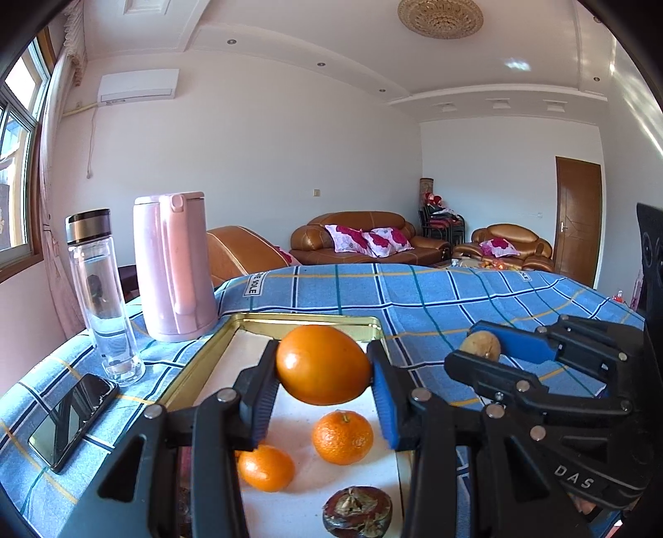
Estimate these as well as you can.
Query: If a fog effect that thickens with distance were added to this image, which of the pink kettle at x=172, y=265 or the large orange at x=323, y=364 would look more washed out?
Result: The pink kettle.
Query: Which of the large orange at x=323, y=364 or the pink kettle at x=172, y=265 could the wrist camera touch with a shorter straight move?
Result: The large orange.
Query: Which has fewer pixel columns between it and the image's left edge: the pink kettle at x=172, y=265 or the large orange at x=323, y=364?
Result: The pink kettle.
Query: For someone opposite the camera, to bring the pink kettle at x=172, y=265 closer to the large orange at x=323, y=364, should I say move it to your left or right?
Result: Left.
